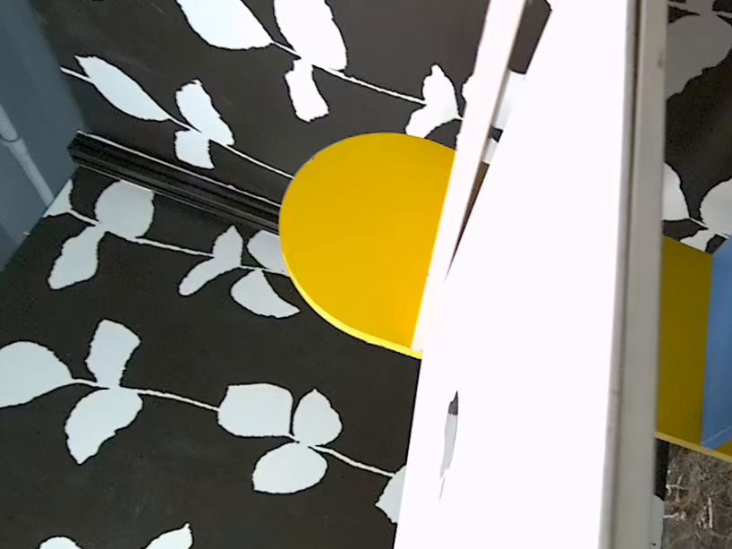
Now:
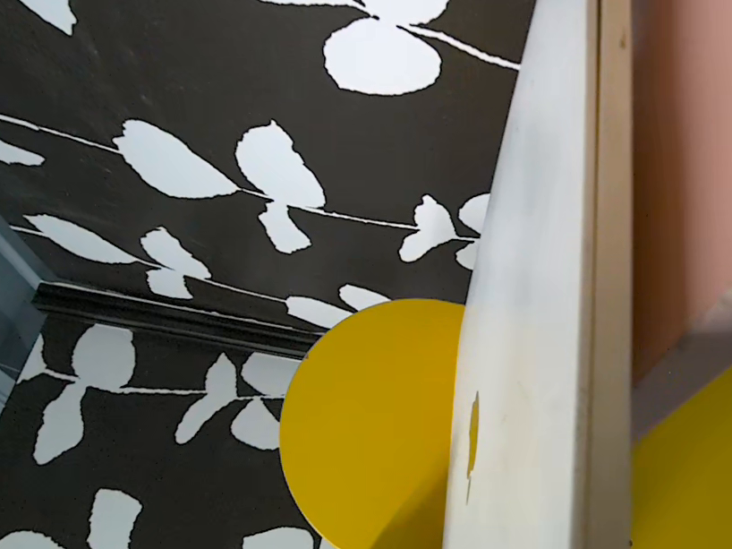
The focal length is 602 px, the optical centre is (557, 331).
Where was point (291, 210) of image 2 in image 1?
[315, 71]
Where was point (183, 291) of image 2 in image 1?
[206, 159]
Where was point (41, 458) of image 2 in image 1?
[55, 283]
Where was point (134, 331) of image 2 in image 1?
[155, 192]
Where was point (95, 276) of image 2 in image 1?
[128, 132]
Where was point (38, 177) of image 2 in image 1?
[96, 13]
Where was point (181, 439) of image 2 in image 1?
[184, 291]
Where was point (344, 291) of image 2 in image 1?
hidden
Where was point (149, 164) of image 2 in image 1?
[197, 7]
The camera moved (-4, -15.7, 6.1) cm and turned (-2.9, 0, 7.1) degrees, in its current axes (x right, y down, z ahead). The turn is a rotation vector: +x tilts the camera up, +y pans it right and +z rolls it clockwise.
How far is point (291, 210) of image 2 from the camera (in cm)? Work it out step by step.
Same point in image 1: (315, 71)
Lens distortion: small, but non-square pixels can throw off triangulation
Depth: about 59.5 cm
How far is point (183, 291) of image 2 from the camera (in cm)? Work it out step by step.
Same point in image 1: (206, 159)
Lens distortion: small, but non-square pixels can throw off triangulation
Depth: about 77.2 cm
